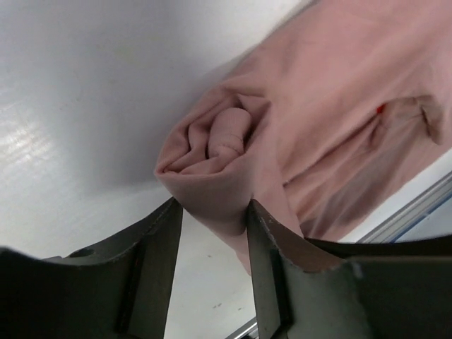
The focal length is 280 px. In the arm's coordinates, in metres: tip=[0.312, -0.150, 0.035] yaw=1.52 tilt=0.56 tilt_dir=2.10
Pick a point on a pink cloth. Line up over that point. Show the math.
Pink cloth: at (291, 135)
Where the gripper would land: (214, 204)
Offset right in the image ≈ 0.062 m
Offset up in the image ≈ 0.019 m
Image right, in the arm's axes = (cos(yaw), sin(yaw)) = (cos(1.52), sin(1.52)) = (0.051, 0.999)
Image up, in the arm's axes = (-sin(yaw), cos(yaw)) = (-0.999, 0.051)
Move = offset right · image right + offset up · image up = 0.062 · (0.051, 0.999) + 0.019 · (-0.999, 0.051) = (-0.016, 0.063) m
Goal = tip + move = (0.312, -0.150) + (-0.016, 0.063) = (0.296, -0.087) m
Length of the move = √((-0.016)² + 0.063²) = 0.065 m
Lined up already (within 0.02 m)? 0.065 ≥ 0.02, so no
